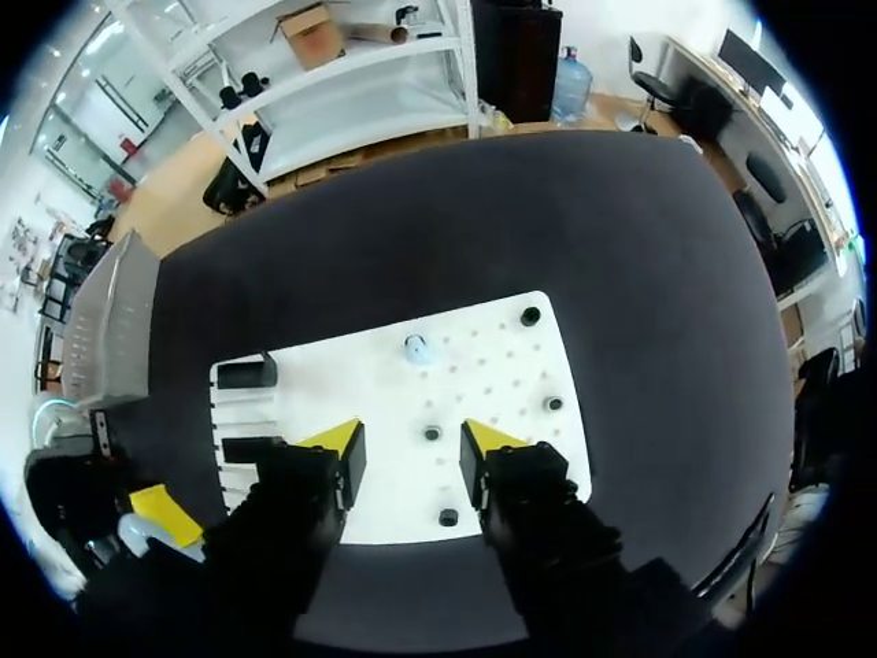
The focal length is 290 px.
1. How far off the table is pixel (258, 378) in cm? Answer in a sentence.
Relative to the table, the height of pixel (258, 378) is 2.4 cm.
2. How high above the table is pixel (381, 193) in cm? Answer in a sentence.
Measured up from the table, pixel (381, 193) is at 0.0 cm.
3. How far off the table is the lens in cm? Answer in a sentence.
The lens's height over the table is 19.8 cm.
